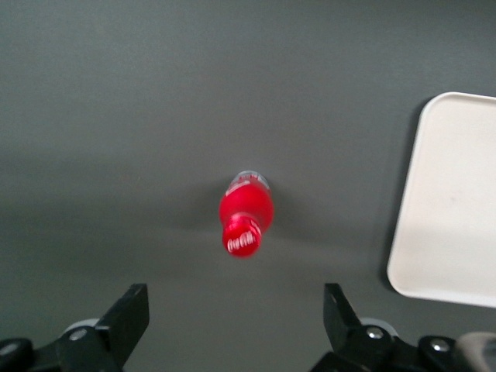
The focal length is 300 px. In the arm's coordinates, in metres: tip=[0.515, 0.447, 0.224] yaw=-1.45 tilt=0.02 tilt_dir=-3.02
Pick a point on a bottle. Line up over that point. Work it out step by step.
Bottle: pixel (246, 207)
Spot straight below the gripper: (238, 243)
Error right in the picture ≈ 0.005 m
Error up in the picture ≈ 0.019 m
Picture right, in the arm's axes = (cos(yaw), sin(yaw)) = (cos(-1.45), sin(-1.45)) = (0.121, -0.993)
Picture up, in the arm's axes = (-sin(yaw), cos(yaw)) = (0.993, 0.121)
Move = error right × picture right + error up × picture up = 0.005 × (0.121, -0.993) + 0.019 × (0.993, 0.121) = (0.019, -0.003) m
Goal = tip + move = (0.515, 0.447) + (0.019, -0.003) = (0.534, 0.444) m
Length of the move = √(0.019² + (-0.003)²) = 0.019 m
Already lined up (within 0.02 m)? 0.019 < 0.02, so yes
